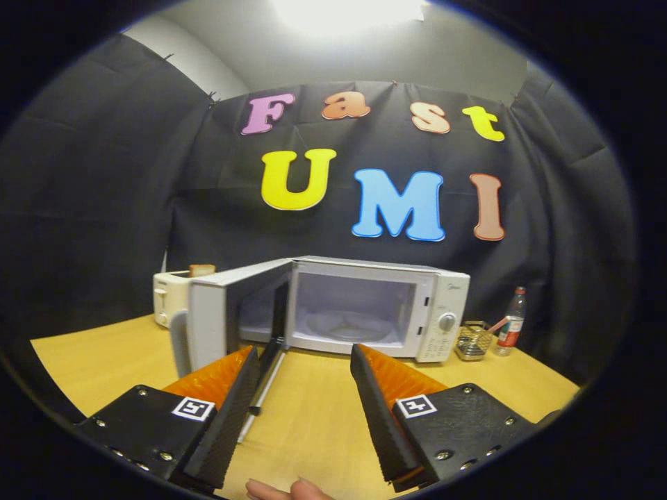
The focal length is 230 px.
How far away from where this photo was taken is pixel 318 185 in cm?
82.8

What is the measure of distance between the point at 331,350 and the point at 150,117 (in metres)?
1.25

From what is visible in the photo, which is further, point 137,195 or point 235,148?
point 235,148

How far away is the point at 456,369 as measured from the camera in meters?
0.39

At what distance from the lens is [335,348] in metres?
0.44

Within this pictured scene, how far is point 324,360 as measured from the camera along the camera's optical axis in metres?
0.43

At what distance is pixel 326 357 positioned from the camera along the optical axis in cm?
44.3

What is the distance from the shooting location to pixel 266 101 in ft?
3.02

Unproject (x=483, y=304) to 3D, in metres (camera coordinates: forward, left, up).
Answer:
(0.687, -0.563, -0.218)

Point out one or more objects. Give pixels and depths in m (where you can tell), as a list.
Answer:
- table (306, 410): 0.260 m
- glass turntable (350, 325)

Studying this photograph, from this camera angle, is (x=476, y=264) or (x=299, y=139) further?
(x=299, y=139)

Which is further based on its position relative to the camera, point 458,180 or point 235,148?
point 235,148

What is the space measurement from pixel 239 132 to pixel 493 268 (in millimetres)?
1295

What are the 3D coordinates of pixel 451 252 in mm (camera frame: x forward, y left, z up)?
(732, -419, -6)

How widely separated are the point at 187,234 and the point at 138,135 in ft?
1.97

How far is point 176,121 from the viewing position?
0.76 meters

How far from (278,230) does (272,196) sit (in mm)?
158

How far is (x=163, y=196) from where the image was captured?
80.1 centimetres
